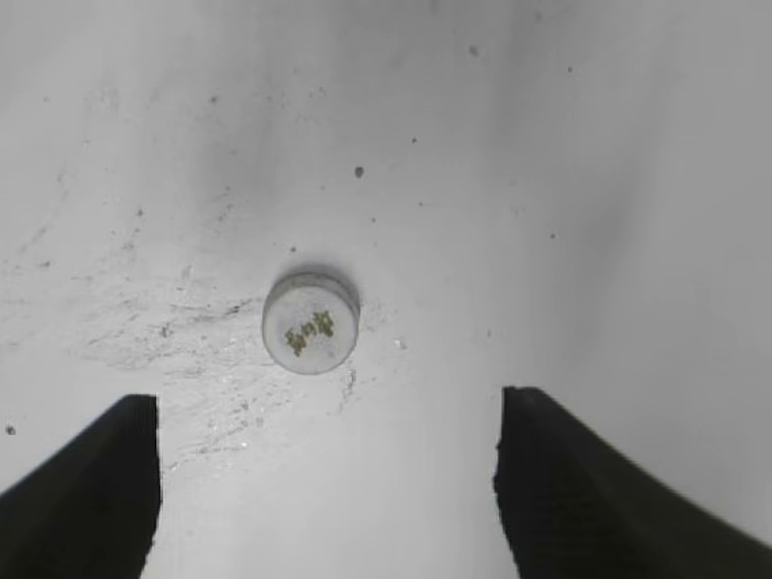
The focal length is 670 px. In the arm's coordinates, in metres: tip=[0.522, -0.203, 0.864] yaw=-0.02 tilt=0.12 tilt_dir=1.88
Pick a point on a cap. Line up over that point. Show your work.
Cap: at (309, 321)
Spot straight below the gripper: (339, 304)
Gap right in the image ~ -0.009 m
Gap up in the image ~ -0.005 m
Image right, in the arm's axes = (cos(yaw), sin(yaw)) = (cos(-0.02), sin(-0.02)) = (1.000, -0.020)
Image up, in the arm's axes = (-sin(yaw), cos(yaw)) = (0.020, 1.000)
Move = gap right * image right + gap up * image up = -0.009 * (1.000, -0.020) + (-0.005) * (0.020, 1.000) = (-0.009, -0.005) m
New position = tip + move = (0.522, -0.203) + (-0.009, -0.005) = (0.513, -0.208) m
Distance to move = sqrt((-0.009)**2 + (-0.005)**2) = 0.010 m
Lined up to begin with (within 0.02 m)? 0.010 < 0.02, so yes
